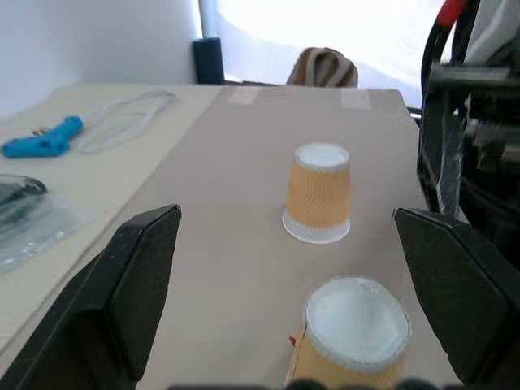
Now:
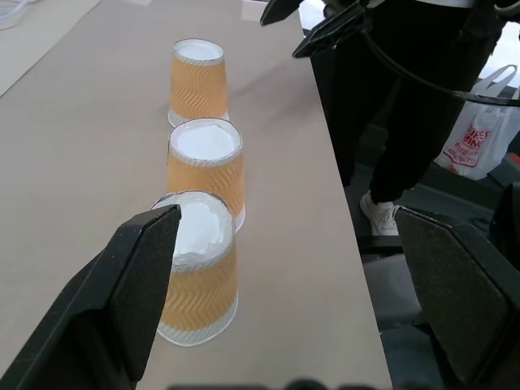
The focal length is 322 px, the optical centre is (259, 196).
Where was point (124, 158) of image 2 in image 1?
[240, 272]
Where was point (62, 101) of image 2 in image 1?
[179, 206]
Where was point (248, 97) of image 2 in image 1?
[364, 193]
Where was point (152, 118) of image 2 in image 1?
[265, 222]
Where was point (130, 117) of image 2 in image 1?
[243, 221]
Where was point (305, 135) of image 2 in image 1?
hidden
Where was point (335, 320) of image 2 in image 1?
out of view
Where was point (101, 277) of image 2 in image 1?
on the gripper
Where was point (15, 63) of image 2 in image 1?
[140, 169]
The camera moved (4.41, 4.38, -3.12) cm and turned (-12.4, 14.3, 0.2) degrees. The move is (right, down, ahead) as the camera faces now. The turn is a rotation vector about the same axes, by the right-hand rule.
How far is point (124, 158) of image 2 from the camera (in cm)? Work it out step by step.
Same point in image 1: (240, 272)
Lens distortion: small
Without the rotation = (240, 272) rotated by (12.4, -14.3, -0.2) degrees = (158, 203)
Disparity in y = 203 - 158 = 45 px
Pixels from centre = 203 - 196 = 7 px
Depth = (focal length * move down - pixels from centre * move ahead) / disparity = (322 * 4.38 - 7 * (-3.12)) / 45 = (1410.36 - (-21.84)) / 45 = 1432.2 / 45 = 31.8 cm
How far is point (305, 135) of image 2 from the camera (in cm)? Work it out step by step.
Same point in image 1: hidden, so can't triangulate
Depth: about 38.6 cm
